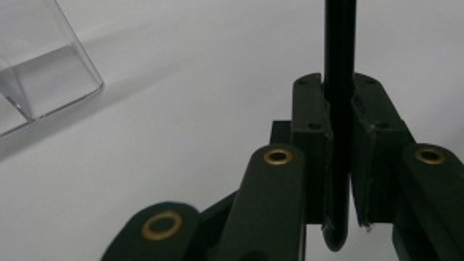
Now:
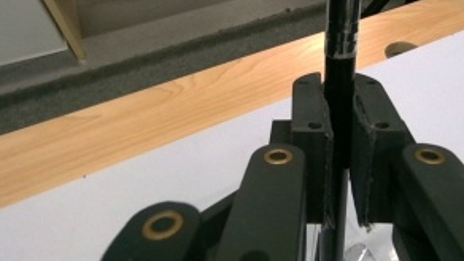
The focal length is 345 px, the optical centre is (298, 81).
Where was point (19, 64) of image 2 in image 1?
out of view
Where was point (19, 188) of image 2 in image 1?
out of view
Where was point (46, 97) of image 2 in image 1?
out of view
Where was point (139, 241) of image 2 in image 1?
on the gripper
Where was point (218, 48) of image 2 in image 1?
out of view
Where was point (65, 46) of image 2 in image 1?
out of view
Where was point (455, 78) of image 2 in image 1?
out of view
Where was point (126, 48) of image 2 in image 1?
hidden
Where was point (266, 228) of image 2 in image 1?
on the gripper
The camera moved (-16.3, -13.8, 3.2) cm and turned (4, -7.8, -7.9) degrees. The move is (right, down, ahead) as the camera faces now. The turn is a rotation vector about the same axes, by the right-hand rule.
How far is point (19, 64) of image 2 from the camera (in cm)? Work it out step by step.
Same point in image 1: out of view, so can't triangulate
Depth by eye ≈ 119.0 cm
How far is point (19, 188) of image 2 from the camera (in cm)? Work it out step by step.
Same point in image 1: out of view, so can't triangulate
Depth by eye ≈ 27.8 cm
